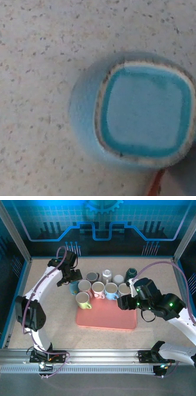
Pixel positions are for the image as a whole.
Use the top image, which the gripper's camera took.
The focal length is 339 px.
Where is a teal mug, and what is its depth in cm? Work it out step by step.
Pixel: (147, 110)
Edge pixels: (132, 52), (169, 165)
Span in the image = √((169 − 132)² + (165 − 52)²) = 119 px
True span ≈ 5.6 cm
Depth = focal length × true span ÷ span in the image = 339 × 5.6 ÷ 119 = 16.0 cm
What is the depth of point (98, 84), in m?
0.16
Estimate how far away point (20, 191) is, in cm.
26.0
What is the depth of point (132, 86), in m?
0.16
